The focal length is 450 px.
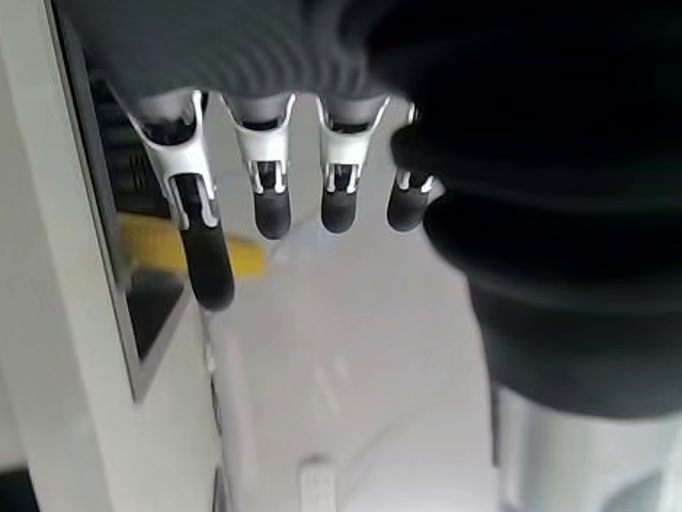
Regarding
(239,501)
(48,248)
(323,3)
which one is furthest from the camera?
(239,501)

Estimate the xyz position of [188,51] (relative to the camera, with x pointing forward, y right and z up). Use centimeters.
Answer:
(7.4, -2.3, 3.1)

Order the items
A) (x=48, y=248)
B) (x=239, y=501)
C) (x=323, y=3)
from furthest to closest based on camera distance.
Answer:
(x=239, y=501) > (x=48, y=248) > (x=323, y=3)

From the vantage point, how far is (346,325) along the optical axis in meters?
0.88

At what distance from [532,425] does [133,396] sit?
34.4 cm

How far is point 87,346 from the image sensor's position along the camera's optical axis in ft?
0.93

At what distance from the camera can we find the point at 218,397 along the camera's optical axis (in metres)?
0.85

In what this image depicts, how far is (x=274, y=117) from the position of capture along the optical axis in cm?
14.1

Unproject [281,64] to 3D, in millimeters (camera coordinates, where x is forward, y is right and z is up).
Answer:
(73, -9, 28)

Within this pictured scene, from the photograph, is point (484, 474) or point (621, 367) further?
point (484, 474)

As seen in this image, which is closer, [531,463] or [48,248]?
[531,463]

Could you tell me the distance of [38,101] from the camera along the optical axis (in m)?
0.28

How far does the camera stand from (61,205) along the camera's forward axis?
28.2 cm

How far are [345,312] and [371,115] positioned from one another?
2.495 feet

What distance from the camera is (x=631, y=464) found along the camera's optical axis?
0.07m

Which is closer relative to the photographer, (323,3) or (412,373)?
(323,3)

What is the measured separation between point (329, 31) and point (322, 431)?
3.020ft

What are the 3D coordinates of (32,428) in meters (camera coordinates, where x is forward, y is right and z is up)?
(0.286, -0.201, -0.112)

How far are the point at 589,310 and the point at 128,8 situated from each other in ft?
0.25

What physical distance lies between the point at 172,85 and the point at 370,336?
841 millimetres

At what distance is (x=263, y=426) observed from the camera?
0.88 meters

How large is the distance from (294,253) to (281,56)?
78.4cm

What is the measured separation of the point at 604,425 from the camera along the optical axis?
0.07 m
